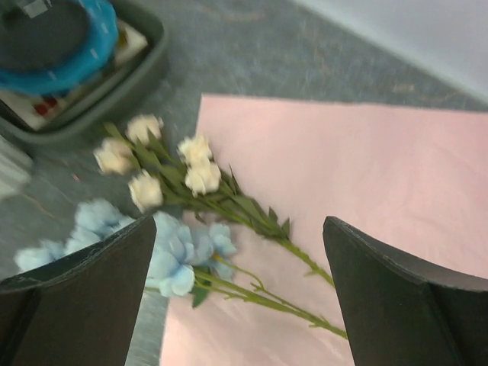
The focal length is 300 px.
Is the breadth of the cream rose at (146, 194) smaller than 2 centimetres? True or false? False.
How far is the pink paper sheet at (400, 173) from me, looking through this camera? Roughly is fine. Approx. 40 centimetres.
